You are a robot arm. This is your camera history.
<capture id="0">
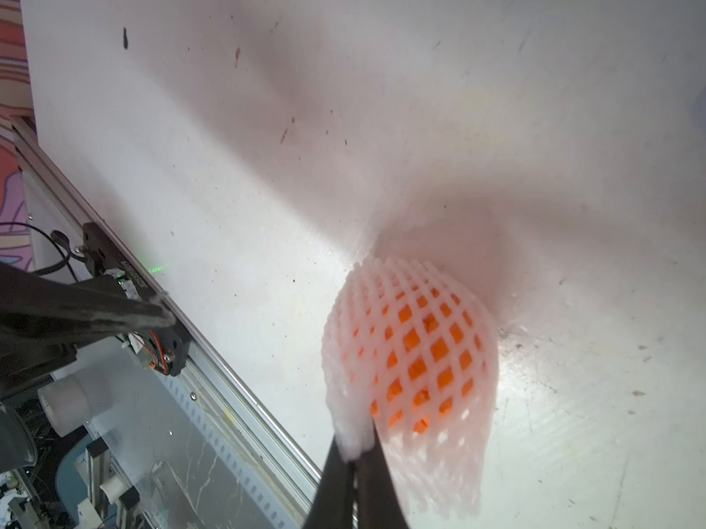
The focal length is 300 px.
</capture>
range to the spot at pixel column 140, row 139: 272 mm.
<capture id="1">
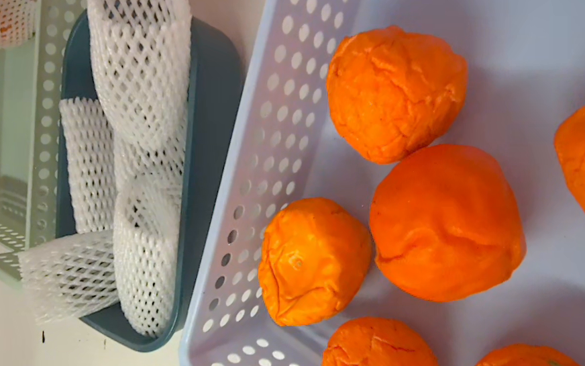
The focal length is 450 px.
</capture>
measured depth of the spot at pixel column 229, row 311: 294 mm.
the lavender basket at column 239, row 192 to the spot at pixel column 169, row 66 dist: 86 mm.
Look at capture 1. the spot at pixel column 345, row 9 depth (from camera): 287 mm.
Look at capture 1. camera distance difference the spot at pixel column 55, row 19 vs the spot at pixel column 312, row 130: 90 mm.
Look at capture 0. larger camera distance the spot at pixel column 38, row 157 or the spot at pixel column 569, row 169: The spot at pixel column 38, row 157.
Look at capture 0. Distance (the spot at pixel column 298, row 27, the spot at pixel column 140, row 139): 196 mm.
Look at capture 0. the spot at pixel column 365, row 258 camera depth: 179 mm.
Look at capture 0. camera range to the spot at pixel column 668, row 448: 125 mm.
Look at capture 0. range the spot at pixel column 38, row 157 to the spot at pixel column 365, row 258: 507 mm.
